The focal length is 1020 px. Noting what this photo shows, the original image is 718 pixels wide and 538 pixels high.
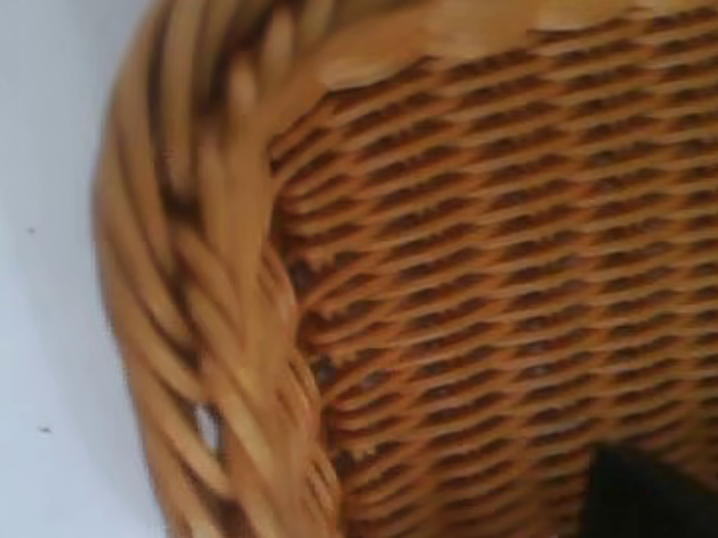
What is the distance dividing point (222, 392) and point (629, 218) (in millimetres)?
125

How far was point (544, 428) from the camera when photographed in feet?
0.712

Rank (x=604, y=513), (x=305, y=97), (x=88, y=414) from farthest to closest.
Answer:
(x=88, y=414), (x=305, y=97), (x=604, y=513)

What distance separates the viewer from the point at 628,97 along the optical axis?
208 millimetres

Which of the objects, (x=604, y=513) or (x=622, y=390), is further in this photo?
(x=622, y=390)

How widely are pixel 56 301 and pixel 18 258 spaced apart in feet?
0.037

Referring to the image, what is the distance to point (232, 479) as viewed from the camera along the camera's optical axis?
113 mm

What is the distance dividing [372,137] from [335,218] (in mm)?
16

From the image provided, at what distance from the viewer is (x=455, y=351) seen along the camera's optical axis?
0.673 feet

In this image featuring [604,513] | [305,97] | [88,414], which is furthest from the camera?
[88,414]

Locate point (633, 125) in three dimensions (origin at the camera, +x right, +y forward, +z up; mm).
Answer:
(54, 210, 28)

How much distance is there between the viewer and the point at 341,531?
20.9 cm

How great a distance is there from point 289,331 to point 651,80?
0.087 m

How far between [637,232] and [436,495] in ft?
0.225

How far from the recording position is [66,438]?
0.669ft

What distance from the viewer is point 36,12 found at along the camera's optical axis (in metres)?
0.186

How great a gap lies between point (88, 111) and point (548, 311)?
0.099 metres

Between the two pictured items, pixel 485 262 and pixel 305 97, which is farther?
pixel 485 262

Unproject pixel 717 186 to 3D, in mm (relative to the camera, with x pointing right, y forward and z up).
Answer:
(73, 219, 17)

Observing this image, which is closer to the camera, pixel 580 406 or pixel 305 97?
pixel 305 97

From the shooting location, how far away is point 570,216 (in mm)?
208

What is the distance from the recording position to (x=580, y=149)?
0.673ft

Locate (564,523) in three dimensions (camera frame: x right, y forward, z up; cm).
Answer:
(4.5, 22.7, -5.6)
